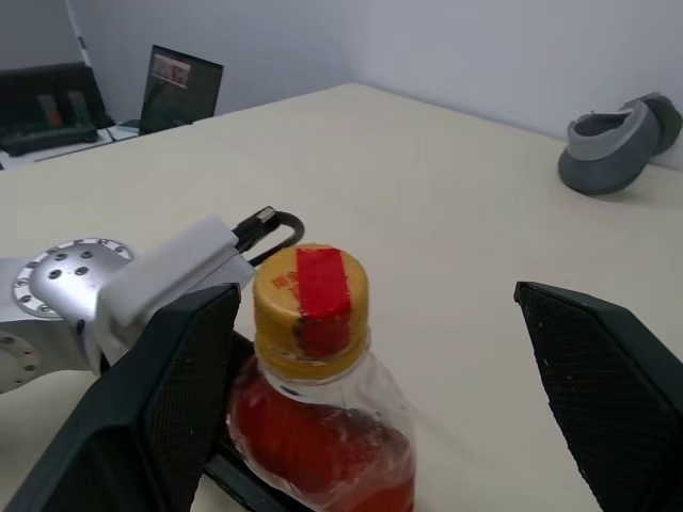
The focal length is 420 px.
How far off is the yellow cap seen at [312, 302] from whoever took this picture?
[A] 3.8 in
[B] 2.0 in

A

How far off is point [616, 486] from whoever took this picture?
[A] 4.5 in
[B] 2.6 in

B

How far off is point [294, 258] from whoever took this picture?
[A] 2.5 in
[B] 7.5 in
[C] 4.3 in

C

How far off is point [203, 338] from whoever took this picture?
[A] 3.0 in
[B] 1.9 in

A

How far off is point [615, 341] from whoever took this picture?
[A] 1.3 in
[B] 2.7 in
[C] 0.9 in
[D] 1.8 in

B

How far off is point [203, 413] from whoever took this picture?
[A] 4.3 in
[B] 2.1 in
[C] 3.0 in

C

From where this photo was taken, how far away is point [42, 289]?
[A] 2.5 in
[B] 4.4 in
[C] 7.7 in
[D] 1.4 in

C

